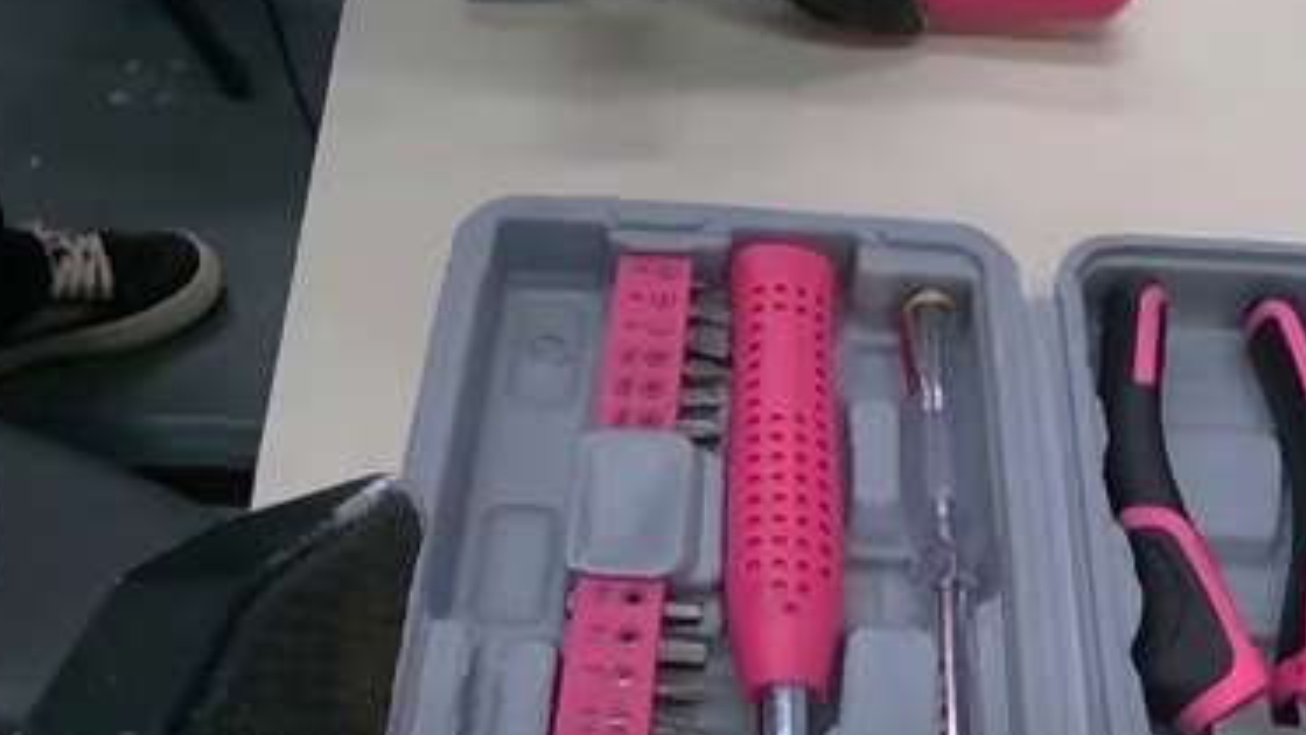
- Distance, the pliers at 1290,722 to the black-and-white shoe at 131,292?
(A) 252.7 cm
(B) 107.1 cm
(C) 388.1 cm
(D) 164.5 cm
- (B)
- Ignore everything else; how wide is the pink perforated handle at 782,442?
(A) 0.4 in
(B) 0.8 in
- (B)
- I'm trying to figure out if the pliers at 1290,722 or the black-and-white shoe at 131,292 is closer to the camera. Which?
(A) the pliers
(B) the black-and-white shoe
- (A)
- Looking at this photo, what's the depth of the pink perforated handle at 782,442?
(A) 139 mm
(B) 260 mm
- (B)
